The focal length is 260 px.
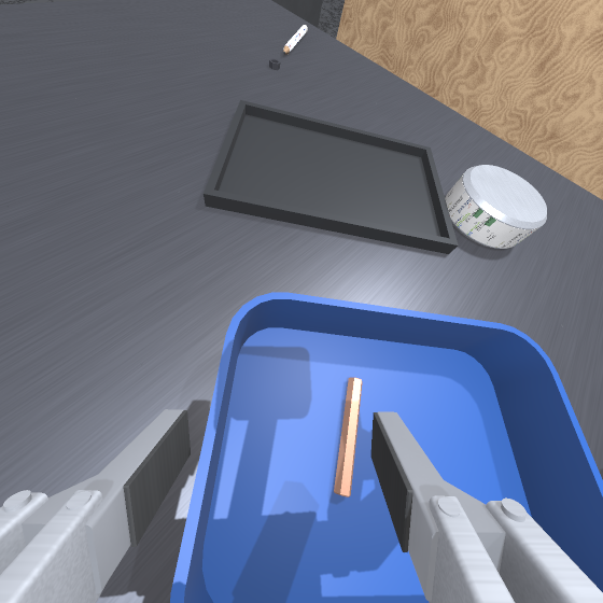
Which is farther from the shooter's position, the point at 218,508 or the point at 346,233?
the point at 346,233

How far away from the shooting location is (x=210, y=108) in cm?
27.6

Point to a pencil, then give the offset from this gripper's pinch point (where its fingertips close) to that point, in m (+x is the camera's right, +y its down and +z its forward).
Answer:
[295, 40], offset (0.000, -0.441, 0.277)

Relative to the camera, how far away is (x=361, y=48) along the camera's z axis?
2.227ft

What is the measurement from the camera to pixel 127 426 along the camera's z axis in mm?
131

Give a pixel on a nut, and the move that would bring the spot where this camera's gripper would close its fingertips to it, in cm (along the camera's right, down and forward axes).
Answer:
(275, 64), offset (-2.6, -36.6, 23.3)

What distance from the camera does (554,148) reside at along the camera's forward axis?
554mm

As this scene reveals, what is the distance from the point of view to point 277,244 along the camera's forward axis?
0.205 m

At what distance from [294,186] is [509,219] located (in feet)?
0.623

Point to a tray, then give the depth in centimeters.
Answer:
[293,437], 14.0 centimeters

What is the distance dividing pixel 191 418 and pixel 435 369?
156mm

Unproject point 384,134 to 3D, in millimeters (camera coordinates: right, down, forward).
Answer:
(103, -207, 318)

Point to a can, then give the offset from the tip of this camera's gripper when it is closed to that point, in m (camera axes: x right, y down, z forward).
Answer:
[495,207], offset (0.178, -0.136, 0.119)

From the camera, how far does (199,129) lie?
0.255 meters

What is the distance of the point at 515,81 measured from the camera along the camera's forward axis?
534 mm

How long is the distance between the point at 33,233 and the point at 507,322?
1.167 ft

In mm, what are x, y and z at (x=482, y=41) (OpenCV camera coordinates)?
(375, -537, 531)

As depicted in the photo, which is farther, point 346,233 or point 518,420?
point 346,233

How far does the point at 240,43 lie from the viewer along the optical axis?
36.2 cm

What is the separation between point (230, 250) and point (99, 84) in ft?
0.799

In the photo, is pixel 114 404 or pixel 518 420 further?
pixel 518 420
